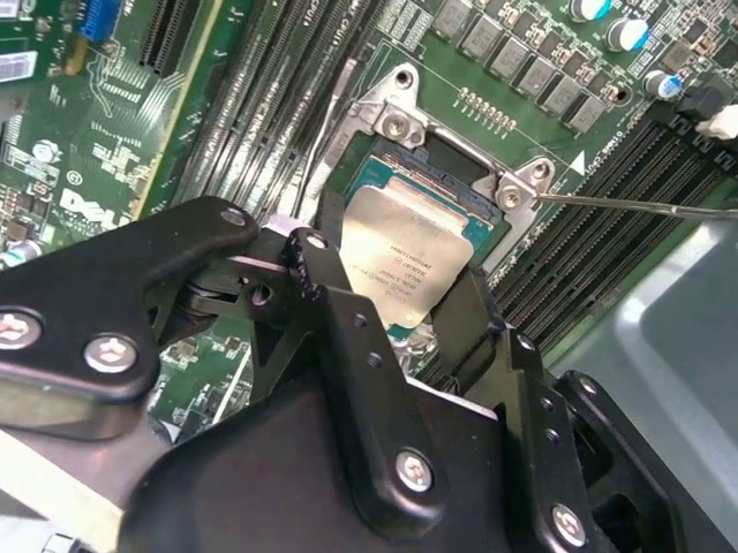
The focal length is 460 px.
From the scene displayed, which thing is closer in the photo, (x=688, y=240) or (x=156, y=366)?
(x=156, y=366)

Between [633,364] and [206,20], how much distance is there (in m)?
0.188

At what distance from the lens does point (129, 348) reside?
62 mm

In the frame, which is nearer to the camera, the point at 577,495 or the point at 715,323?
the point at 577,495

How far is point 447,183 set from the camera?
0.516 ft

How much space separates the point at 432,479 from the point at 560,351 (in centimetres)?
15.4

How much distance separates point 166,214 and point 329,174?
0.251 feet

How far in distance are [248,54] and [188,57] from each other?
20 millimetres

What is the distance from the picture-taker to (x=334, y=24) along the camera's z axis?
5.40 inches

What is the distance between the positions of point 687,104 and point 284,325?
0.439 feet

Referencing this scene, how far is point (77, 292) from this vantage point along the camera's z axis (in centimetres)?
6.6

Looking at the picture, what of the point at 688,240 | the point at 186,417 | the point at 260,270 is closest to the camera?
the point at 260,270

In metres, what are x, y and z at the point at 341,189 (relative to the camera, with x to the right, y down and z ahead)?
(-0.009, -0.030, 0.162)

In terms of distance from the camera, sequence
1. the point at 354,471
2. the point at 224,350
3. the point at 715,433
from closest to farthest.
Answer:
the point at 354,471, the point at 715,433, the point at 224,350

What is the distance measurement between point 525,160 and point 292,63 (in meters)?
0.084

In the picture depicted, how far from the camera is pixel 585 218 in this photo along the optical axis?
0.168 meters

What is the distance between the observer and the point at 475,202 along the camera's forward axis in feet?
0.525

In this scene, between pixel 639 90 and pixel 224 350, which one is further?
pixel 224 350

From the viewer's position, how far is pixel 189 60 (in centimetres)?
14.5

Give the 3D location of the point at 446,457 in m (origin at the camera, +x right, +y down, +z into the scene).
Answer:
(0.013, 0.030, 0.075)

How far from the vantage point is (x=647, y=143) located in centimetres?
15.3

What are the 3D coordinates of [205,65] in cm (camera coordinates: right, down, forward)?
(-4.3, -5.6, 12.1)

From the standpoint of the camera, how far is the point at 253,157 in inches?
6.19
